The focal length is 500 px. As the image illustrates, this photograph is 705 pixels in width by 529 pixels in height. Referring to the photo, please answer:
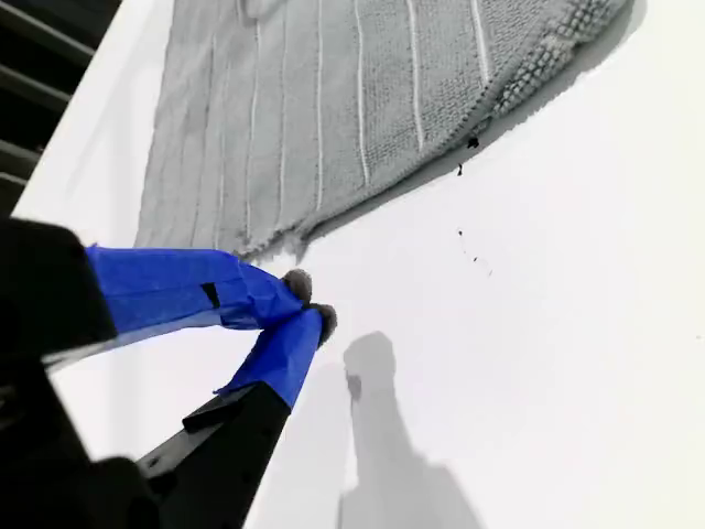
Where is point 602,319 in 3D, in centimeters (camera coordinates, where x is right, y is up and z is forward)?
(5.4, -1.2, 11.0)

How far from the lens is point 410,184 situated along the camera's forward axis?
0.540ft

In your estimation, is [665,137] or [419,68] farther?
[419,68]

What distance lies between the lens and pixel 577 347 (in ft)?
0.37

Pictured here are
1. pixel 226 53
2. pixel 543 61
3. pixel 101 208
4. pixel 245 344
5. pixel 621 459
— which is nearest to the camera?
pixel 621 459

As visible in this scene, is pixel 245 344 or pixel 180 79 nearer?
pixel 245 344

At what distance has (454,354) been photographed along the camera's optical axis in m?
0.13

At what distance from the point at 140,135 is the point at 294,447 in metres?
0.34

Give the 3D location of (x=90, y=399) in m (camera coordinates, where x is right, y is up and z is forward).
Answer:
(-0.159, -0.081, 0.300)

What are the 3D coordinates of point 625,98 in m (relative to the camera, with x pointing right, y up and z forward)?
(0.065, 0.040, 0.122)

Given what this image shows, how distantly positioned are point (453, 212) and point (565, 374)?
57 mm

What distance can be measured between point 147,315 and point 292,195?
0.431 feet

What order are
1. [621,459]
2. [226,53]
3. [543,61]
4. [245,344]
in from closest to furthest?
[621,459], [543,61], [245,344], [226,53]

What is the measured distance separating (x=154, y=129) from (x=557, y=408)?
0.37 meters

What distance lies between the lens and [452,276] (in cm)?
14.2

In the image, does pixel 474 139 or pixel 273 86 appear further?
pixel 273 86

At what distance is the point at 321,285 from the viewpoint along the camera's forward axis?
0.18m

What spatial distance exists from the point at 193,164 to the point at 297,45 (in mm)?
101

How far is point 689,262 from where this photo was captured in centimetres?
10.1

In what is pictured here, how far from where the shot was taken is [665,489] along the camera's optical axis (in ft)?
0.30

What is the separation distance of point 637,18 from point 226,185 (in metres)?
0.19

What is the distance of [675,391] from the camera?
97mm

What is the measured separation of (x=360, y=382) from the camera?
15.3 cm
